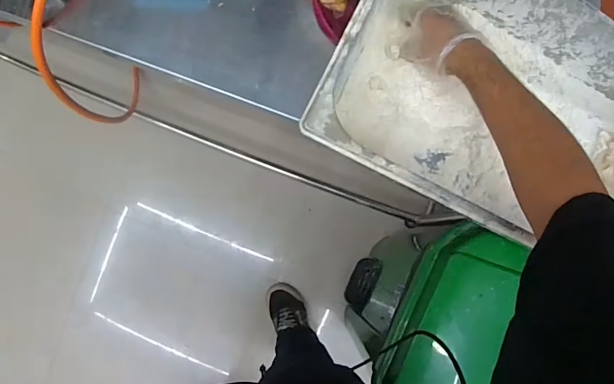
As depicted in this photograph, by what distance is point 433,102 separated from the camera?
55.7 centimetres

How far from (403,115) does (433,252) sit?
10.29 inches

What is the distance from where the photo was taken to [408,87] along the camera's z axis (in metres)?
0.56

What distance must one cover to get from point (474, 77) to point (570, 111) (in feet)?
0.88

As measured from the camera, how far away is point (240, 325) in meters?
1.32

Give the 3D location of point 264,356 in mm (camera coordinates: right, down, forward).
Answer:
(-117, 494, 1265)

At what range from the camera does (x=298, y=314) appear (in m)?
1.30

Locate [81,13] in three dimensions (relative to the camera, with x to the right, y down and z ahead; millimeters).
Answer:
(-355, -272, 593)

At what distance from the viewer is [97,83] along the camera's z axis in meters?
1.26

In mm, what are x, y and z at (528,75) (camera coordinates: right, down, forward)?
(332, -161, 587)

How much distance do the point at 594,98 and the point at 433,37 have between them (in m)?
0.33

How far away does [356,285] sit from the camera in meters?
1.31

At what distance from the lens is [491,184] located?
568 millimetres

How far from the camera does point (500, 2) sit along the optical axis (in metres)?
0.53

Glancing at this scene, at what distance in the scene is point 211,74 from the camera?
57.9cm
